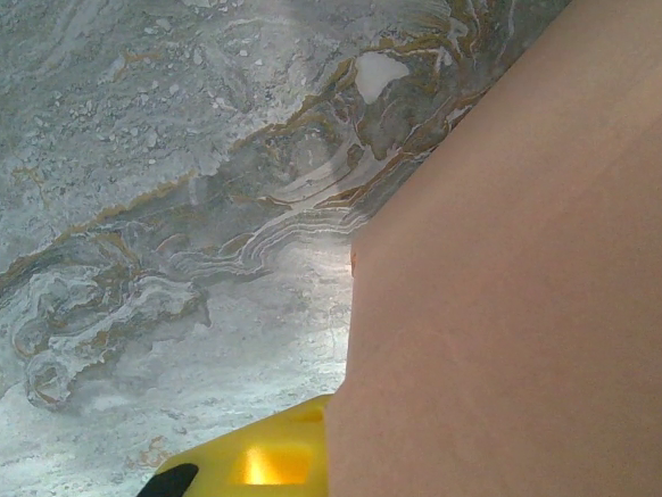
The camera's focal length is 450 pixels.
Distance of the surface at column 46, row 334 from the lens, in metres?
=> The camera is 0.211 m from the surface at column 46, row 334.
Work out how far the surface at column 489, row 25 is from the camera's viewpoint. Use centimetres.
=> About 17.7 cm.
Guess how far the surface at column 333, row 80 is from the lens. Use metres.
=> I'd say 0.182 m.
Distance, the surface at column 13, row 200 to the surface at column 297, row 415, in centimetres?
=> The distance is about 17.9 cm.
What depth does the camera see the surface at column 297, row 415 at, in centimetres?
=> Approximately 8.0 cm.
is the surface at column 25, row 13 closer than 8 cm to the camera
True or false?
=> false
